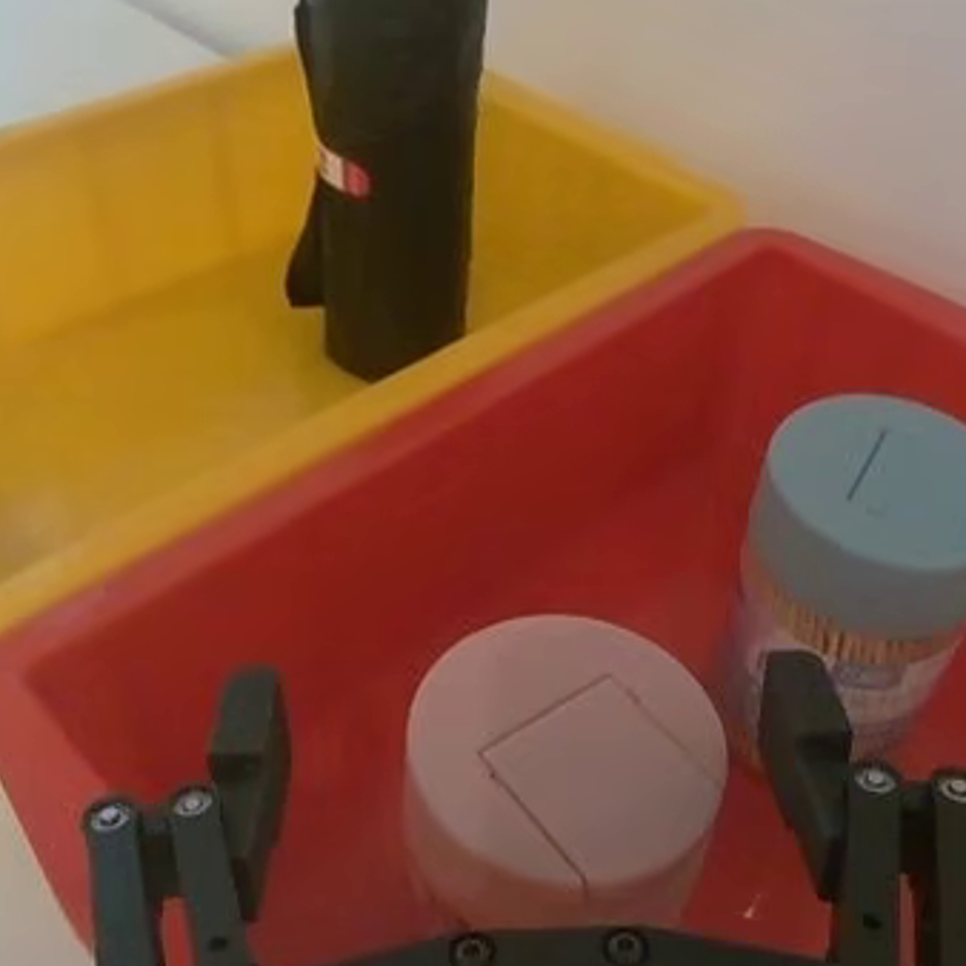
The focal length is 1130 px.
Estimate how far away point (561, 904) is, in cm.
15.0
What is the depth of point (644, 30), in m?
0.369
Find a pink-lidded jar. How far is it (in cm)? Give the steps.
Pixel: (564, 764)
Edges: (404, 768), (727, 768)
Apparent size = 727 - 404 = 323 px
Actual size ≈ 4.6 cm
Distance = focal length × actual size / apparent size = 1130 × 4.6 / 323 = 16.1 cm
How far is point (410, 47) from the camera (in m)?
0.279
